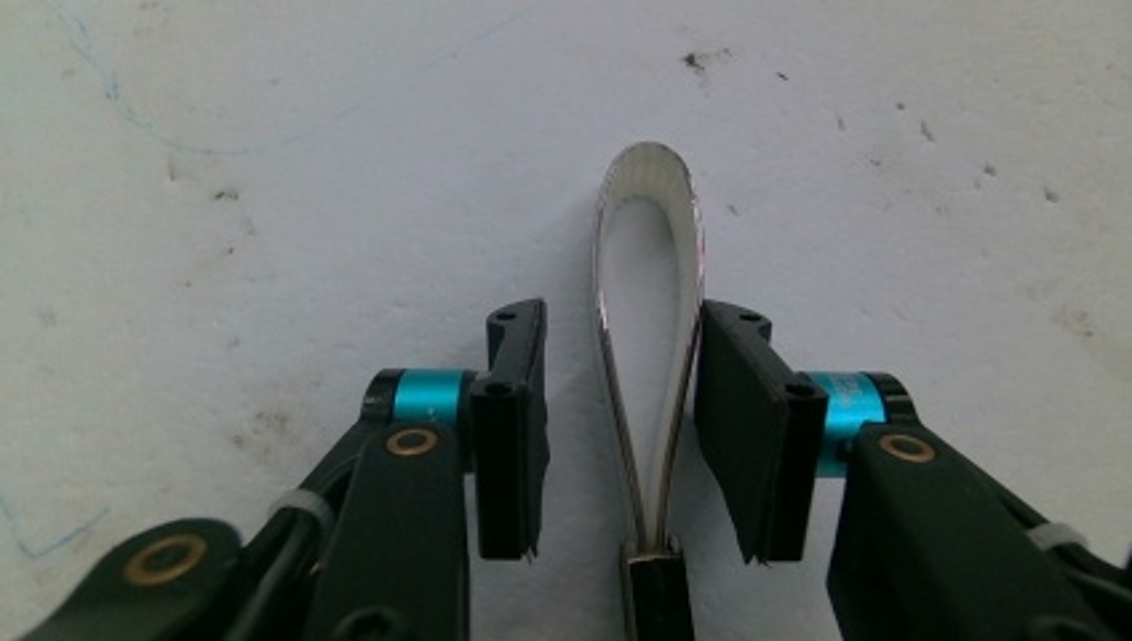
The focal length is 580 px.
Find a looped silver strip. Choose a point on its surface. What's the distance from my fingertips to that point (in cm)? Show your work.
Where the fingertips would meet: pixel (615, 358), depth ≈ 11.4 cm
Looped silver strip: pixel (647, 174), depth ≈ 12.0 cm
Forward = object depth - fingertip depth = 12.0 - 11.4 = 0.6 cm
Right of the fingertips ≈ 0.7 cm
Down from the fingertips ≈ -3.7 cm
Straight-line distance = √(forward² + right² + down²) = √(0.6² + 0.7² + (-3.7)²) = 3.8 cm
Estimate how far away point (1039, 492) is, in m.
0.107
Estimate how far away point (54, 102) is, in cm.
13.7
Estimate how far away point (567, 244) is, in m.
0.125
